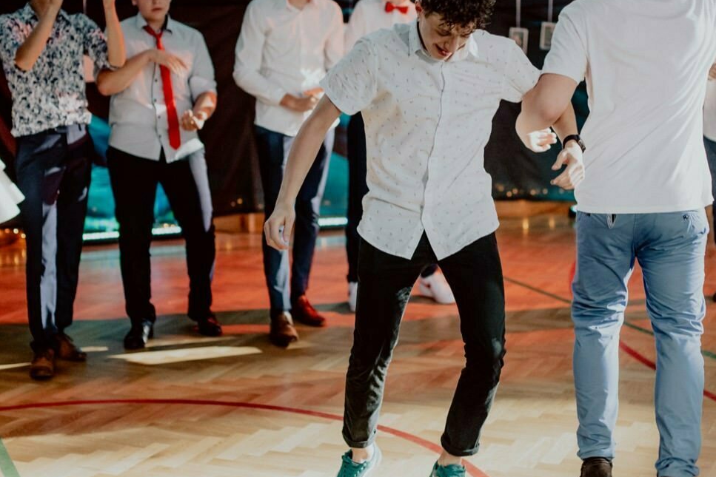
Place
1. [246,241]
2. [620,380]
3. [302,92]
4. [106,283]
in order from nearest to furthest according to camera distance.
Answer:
[620,380] < [302,92] < [106,283] < [246,241]

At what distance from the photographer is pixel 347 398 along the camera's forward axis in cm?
315

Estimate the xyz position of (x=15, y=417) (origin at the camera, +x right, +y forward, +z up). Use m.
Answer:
(-1.23, 4.20, -0.64)

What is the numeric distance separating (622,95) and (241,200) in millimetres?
5765

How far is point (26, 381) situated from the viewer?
4.67 metres

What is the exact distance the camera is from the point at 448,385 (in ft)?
14.6

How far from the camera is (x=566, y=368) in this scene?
4.66 metres

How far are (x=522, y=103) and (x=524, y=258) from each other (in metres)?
4.41

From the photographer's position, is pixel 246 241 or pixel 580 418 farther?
pixel 246 241

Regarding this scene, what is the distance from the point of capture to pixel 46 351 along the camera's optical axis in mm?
4743

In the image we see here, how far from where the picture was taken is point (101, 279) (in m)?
6.78

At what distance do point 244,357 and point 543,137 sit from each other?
2342 millimetres

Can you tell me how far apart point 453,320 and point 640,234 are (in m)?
2.60

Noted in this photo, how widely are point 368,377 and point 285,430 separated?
38.6 inches

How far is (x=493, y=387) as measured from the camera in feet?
10.00

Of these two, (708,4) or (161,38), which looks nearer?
(708,4)

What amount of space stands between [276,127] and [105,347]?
1.24 m

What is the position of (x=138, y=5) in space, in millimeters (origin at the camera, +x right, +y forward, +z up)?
(-956, 4974, 1021)

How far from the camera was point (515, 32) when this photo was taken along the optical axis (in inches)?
359

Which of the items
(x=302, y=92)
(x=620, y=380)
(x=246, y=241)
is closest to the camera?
(x=620, y=380)

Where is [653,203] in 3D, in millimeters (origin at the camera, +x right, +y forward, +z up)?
(757, 2863, 91)

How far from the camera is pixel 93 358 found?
4989mm

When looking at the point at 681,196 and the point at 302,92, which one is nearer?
the point at 681,196
